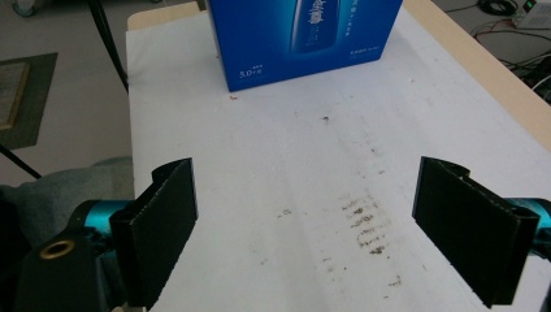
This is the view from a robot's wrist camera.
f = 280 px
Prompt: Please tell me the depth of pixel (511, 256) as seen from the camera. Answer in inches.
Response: Depth: 2.5 inches.

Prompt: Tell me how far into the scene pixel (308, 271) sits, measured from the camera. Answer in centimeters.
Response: I'd say 28.4 centimeters.

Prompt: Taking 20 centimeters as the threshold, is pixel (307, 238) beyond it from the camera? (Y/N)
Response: Y

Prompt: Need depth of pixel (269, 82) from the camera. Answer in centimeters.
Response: Its depth is about 42.0 centimeters.

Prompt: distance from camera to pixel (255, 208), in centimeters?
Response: Looks like 32.1 centimeters.

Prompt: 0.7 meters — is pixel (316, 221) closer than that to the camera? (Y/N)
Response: Y

